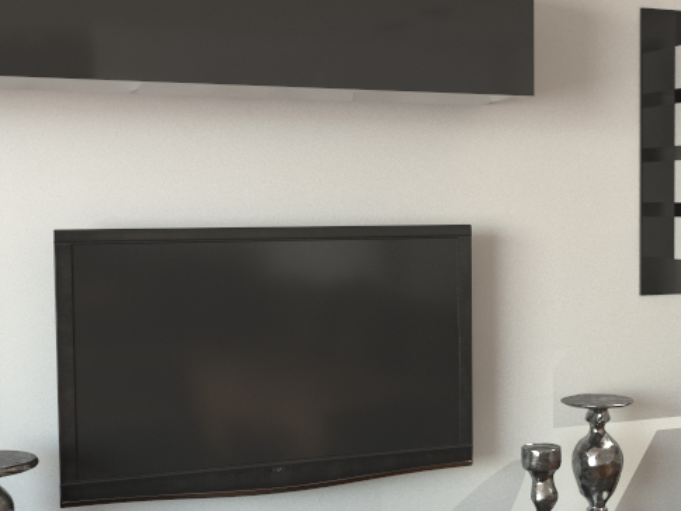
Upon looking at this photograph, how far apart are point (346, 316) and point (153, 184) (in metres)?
0.61

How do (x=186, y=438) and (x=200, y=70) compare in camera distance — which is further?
(x=186, y=438)

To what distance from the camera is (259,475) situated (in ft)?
11.0

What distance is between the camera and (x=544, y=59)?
3692mm

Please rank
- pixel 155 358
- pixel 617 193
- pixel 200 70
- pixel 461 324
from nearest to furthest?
pixel 200 70 → pixel 155 358 → pixel 461 324 → pixel 617 193

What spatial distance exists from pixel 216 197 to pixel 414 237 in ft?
1.78

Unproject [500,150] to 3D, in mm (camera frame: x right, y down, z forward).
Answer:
(473, -312, 3665)

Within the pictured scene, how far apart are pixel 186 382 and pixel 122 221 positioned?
1.49 ft

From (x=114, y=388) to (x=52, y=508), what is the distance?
1.24ft

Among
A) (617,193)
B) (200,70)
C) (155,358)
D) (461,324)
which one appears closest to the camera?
(200,70)

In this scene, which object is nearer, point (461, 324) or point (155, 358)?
point (155, 358)

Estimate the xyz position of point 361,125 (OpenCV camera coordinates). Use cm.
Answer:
(6, -37, 355)

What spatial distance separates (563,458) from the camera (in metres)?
3.77

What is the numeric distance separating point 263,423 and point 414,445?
0.43m

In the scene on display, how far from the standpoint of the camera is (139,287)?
327 centimetres

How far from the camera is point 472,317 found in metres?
3.66

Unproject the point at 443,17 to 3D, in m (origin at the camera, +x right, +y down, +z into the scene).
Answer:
(0.26, -0.61, 3.19)

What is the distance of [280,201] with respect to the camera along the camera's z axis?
3493 mm

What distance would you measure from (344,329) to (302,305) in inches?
5.3

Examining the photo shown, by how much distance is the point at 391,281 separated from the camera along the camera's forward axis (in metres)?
3.45

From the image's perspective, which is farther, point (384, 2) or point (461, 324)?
point (461, 324)

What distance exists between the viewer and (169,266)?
129 inches

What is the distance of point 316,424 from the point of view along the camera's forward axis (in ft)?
11.2
